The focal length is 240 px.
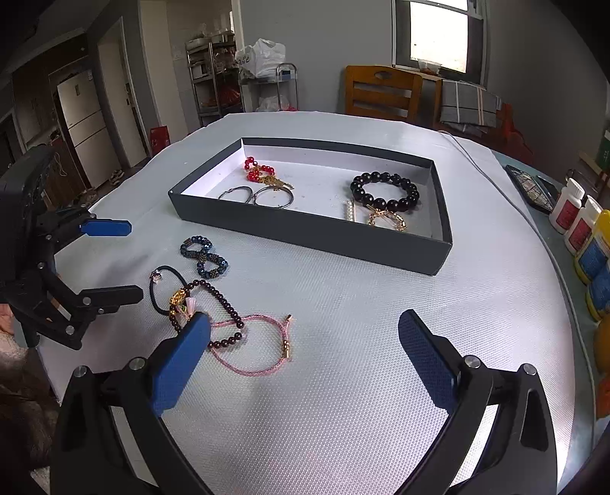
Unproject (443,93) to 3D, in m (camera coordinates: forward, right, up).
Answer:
(0.766, 0.661, 0.737)

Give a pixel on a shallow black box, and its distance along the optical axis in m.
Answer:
(305, 229), 0.201 m

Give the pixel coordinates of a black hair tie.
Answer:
(153, 297)

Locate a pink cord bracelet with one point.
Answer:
[244,369]

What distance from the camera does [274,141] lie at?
1.077ft

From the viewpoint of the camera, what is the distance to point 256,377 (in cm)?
13.8

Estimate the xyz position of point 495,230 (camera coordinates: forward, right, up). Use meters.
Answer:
(0.222, 0.244, 0.024)

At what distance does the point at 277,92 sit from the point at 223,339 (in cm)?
126.9

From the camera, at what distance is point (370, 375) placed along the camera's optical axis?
0.135 m

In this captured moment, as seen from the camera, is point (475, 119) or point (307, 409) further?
point (475, 119)

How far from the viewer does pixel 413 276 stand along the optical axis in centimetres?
18.8

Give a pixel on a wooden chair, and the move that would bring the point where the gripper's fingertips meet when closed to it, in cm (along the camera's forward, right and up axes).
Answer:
(381, 91), offset (86.3, 42.4, 88.4)

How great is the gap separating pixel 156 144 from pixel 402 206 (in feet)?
8.042

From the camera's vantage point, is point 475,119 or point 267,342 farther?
point 475,119

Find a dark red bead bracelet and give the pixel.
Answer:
(225, 300)

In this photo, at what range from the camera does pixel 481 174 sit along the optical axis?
32.3 centimetres

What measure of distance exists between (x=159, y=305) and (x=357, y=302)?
0.566 ft

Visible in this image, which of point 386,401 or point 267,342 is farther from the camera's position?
point 267,342

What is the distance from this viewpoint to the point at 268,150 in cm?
34.1

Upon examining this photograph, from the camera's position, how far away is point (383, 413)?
11.6cm

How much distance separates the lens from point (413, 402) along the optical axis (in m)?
0.117

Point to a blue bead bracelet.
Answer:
(206, 257)

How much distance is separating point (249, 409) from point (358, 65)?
1.427m
